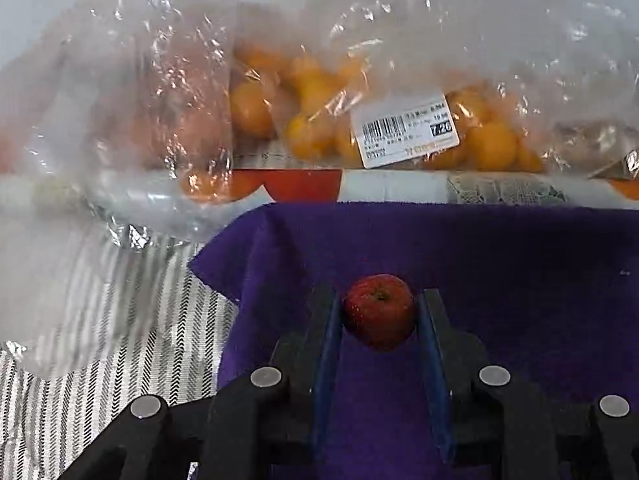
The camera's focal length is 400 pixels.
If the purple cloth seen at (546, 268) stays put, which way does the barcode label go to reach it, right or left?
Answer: Right
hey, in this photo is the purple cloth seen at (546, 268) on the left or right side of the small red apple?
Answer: Right
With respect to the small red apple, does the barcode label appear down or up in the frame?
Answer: Up
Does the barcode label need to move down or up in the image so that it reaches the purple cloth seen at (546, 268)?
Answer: Down
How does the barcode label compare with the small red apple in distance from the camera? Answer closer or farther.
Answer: Farther
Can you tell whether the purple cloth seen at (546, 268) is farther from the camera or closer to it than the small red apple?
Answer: Farther
